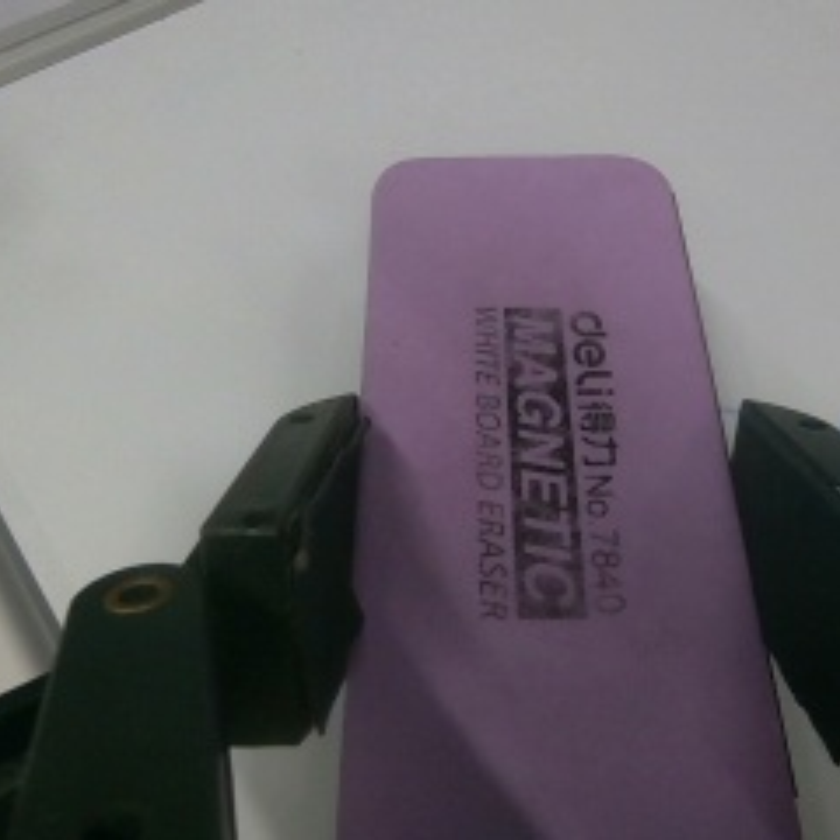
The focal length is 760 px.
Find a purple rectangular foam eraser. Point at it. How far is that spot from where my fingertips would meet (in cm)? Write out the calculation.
Where the fingertips would meet: pixel (531, 463), depth ~ 11.2 cm
Purple rectangular foam eraser: pixel (561, 712), depth ~ 7.5 cm
Forward = object depth - fingertip depth = 7.5 - 11.2 = -3.7 cm
Right of the fingertips ~ 0.0 cm
Down from the fingertips ~ 2.2 cm
Straight-line distance = sqrt(forward**2 + right**2 + down**2) = sqrt((-3.7)**2 + 0.0**2 + 2.2**2) = 4.3 cm
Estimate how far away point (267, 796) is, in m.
0.10
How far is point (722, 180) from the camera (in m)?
0.17
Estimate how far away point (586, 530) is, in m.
0.08
